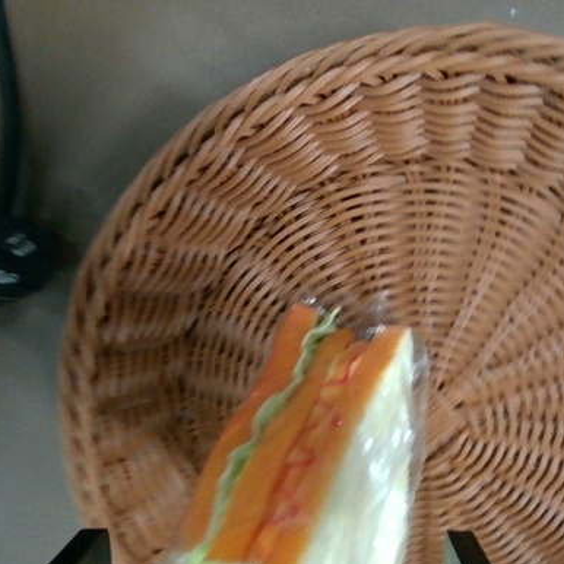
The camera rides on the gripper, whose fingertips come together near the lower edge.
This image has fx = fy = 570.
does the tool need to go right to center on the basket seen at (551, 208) yes
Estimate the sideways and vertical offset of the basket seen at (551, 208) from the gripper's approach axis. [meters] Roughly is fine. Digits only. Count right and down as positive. [0.10, -0.10]
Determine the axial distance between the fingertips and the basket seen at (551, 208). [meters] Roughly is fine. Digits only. 0.08
